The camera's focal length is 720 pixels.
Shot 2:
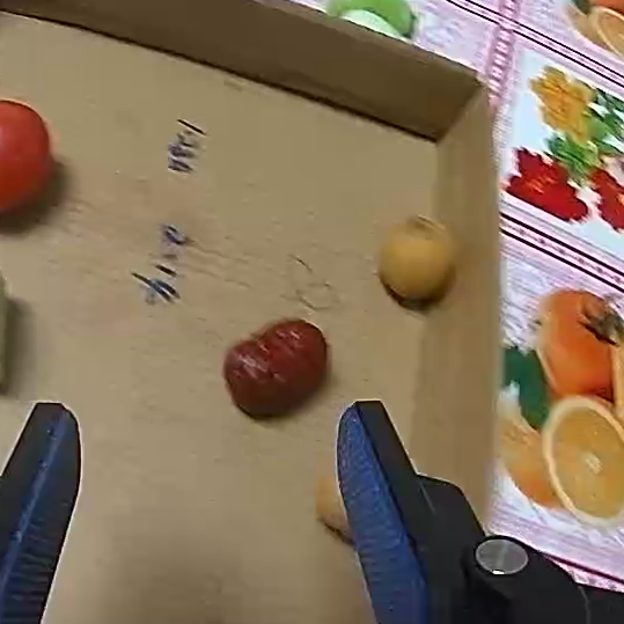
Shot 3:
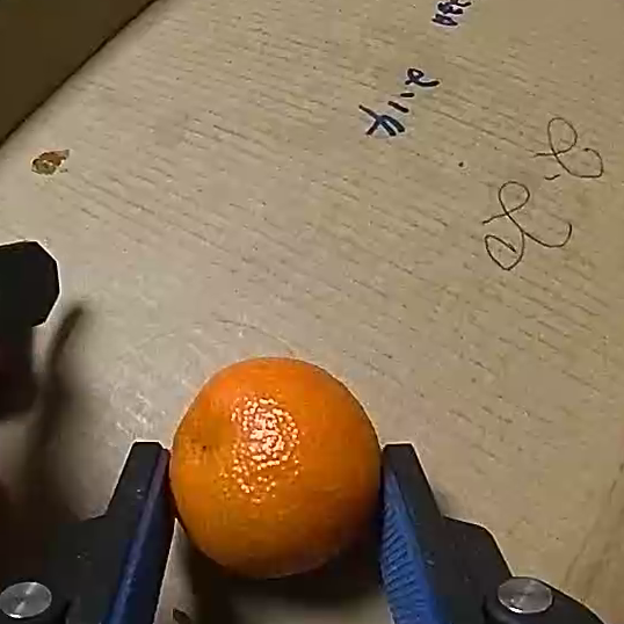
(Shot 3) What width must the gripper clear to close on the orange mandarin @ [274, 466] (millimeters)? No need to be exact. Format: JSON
{"estimate_mm": 32}
